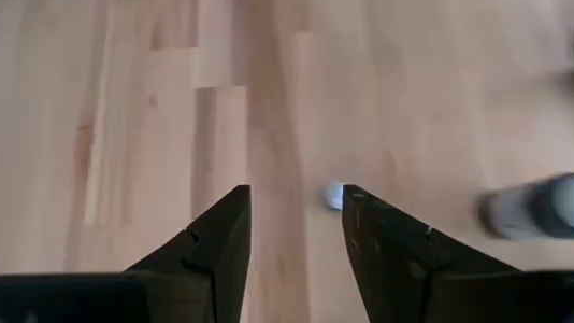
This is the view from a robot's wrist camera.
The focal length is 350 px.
In image terms, is the small bottle @ [551, 208] left of the end effector?
(1) Yes
(2) No
Answer: 2
For the small bottle @ [551, 208], give the up-or-down offset from the gripper's boresight in the wrist image.
(1) up by 0.039 meters
(2) down by 0.039 meters
Answer: 2
Approach-axis distance from fingertips to the small bottle @ [551, 208], please.
(1) 0.027 meters
(2) 0.039 meters
(3) 0.057 meters
(4) 0.018 meters
Answer: 3
